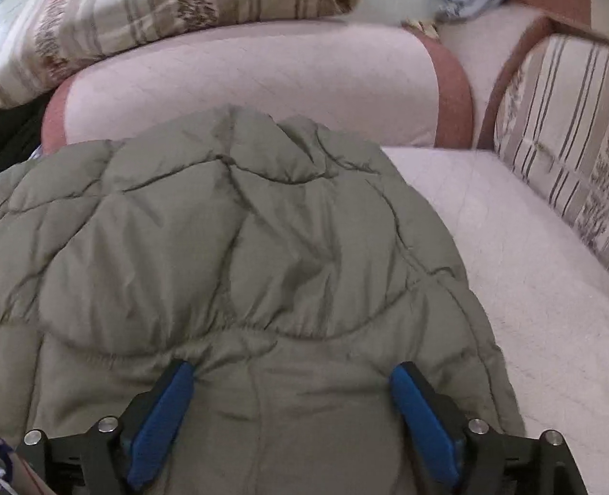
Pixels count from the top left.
range to pixel column 479, row 102: 0.45 m
measured distance pixel column 490, row 276 to pixel column 113, row 277: 0.29 m
dist pixel column 69, row 143 to pixel column 463, row 393: 0.59 m
camera range to pixel column 69, row 143: 0.36 m
which farther pixel column 509, row 187 or pixel column 113, row 277: Pixel column 509, row 187
pixel column 152, row 301 range from camera: 0.11 m
closer: pixel column 463, row 393 or pixel column 490, row 276: Pixel column 463, row 393
straight-line distance pixel column 152, row 301 to pixel column 479, row 102: 0.61 m
